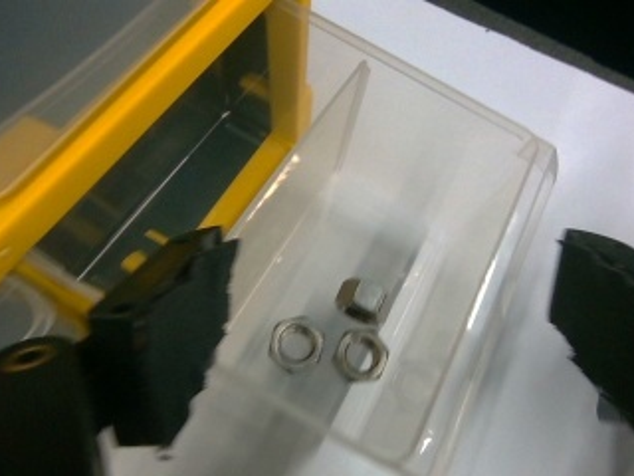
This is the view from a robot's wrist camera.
the spot at <191, 171> distance to camera	220 mm
the spot at <514, 393> distance from lens	204 mm
d(the spot at <191, 171>, the spot at <488, 221>)	144 mm
depth at the spot at <488, 227>	150 mm
estimated depth of the spot at <508, 64>	295 mm
distance between the spot at <444, 256> and the spot at <514, 393>	77 mm
the spot at <444, 256> depth value	231 mm
